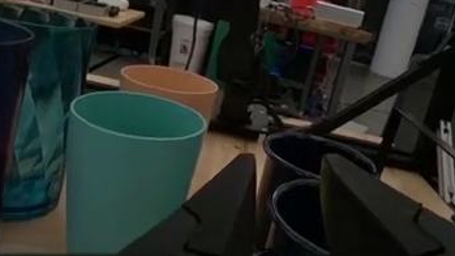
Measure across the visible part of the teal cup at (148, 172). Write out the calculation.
Physical span: about 6.9 cm
Opposite edges: (67, 172), (193, 172)
Span in the image = 193 - 67 = 126 px
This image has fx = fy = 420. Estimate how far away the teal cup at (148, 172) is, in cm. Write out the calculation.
Depth = focal length * physical span / span in the image = 420 * 6.9 / 126 = 23.0 cm
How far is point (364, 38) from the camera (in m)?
2.365
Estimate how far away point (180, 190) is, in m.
0.241
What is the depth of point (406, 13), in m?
5.061
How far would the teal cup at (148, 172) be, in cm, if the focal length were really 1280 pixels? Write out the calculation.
Depth = focal length * physical span / span in the image = 1280 * 6.9 / 126 = 70.1 cm
